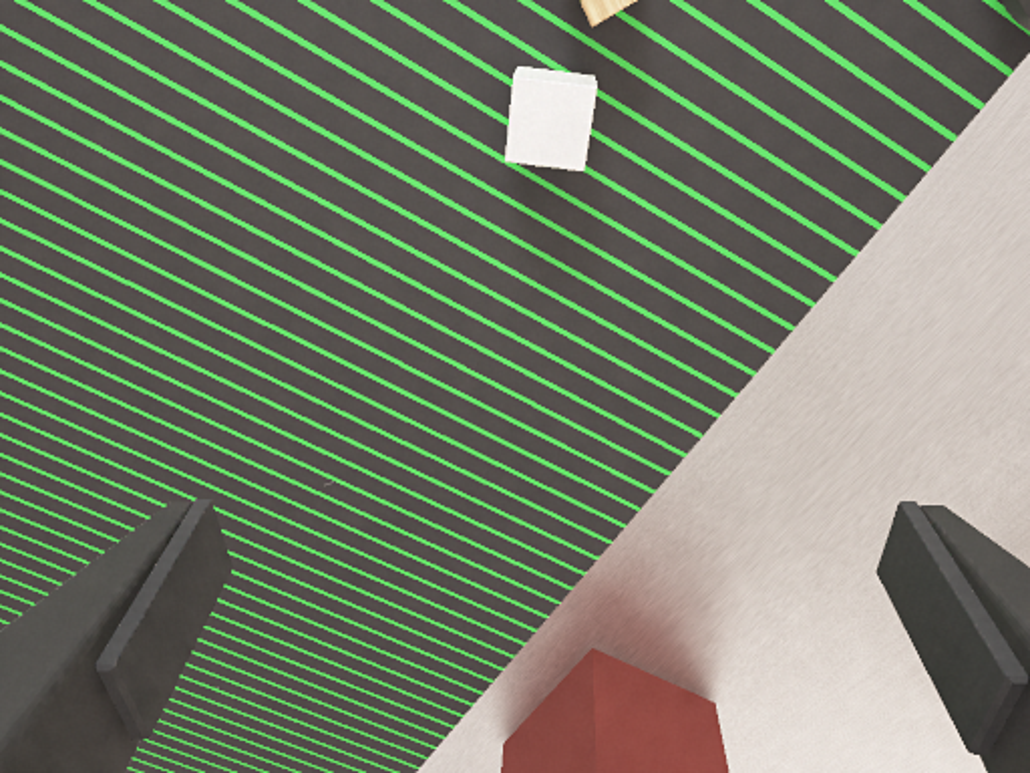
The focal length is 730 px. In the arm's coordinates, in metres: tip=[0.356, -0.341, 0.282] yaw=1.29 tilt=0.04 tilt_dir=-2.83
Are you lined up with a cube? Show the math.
Cube: pixel (550, 117)
Spot straight below the gripper: (562, 124)
Gap right in the picture ≈ -0.006 m
Gap up in the picture ≈ 0.003 m
Picture right, in the arm's axes = (cos(yaw), sin(yaw)) = (cos(1.29), sin(1.29)) = (0.277, 0.961)
Picture up, in the arm's axes = (-sin(yaw), cos(yaw)) = (-0.961, 0.277)
Move = gap right · picture right + gap up · picture up = -0.006 · (0.277, 0.961) + 0.003 · (-0.961, 0.277) = (-0.005, -0.005) m
Target = tip + move = (0.356, -0.341) + (-0.005, -0.005) = (0.351, -0.346) m
Distance to move = √((-0.005)² + (-0.005)²) = 0.007 m
Lined up (within 0.02 m)? 0.007 < 0.02, so yes
